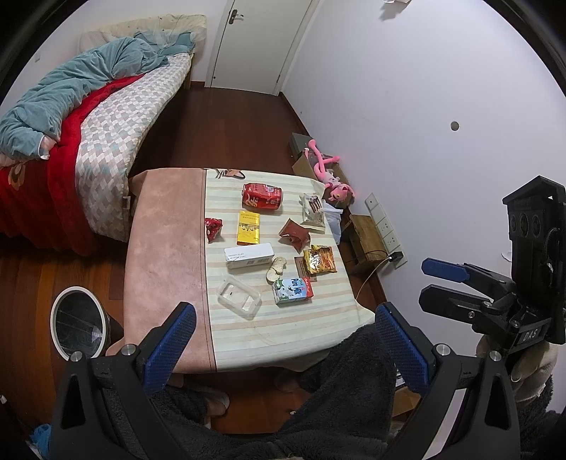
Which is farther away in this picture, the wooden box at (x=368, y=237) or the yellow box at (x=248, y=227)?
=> The wooden box is farther.
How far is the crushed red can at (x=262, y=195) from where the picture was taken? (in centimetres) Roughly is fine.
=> Depth: 58 cm.
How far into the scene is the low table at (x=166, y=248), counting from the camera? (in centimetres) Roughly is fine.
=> Depth: 47 cm.
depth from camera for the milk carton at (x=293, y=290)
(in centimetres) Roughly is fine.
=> That's 49 cm.
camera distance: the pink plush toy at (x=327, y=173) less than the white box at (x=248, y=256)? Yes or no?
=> no
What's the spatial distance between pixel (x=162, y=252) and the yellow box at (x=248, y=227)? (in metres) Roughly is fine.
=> I get 0.23 m.
